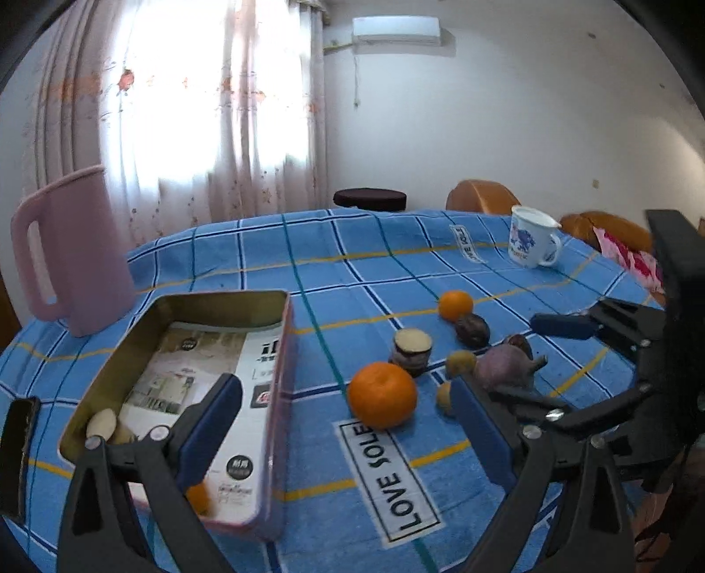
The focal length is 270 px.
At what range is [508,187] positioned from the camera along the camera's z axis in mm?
2066

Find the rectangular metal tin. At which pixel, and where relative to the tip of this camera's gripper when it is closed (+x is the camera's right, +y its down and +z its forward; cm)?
[282, 353], offset (-4.3, 0.1, 5.1)

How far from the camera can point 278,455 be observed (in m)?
0.126

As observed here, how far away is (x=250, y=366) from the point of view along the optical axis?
219 millimetres

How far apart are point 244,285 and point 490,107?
269.2 cm

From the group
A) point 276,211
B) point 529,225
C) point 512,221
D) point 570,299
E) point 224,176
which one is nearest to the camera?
point 570,299

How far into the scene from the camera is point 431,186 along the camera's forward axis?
2286mm

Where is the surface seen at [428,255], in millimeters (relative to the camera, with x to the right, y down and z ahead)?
(141, -77, 431)

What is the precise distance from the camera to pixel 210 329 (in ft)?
0.840

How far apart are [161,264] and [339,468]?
1.345 ft

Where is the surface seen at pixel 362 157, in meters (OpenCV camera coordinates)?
(0.168, -1.380, 2.310)

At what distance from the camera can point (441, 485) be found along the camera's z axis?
129mm

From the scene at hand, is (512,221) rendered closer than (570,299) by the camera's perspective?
No

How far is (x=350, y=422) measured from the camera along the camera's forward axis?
175 millimetres

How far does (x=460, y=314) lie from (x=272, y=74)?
1.945 meters

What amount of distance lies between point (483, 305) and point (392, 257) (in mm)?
170

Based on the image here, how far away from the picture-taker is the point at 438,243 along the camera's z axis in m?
0.448

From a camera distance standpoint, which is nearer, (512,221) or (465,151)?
(512,221)
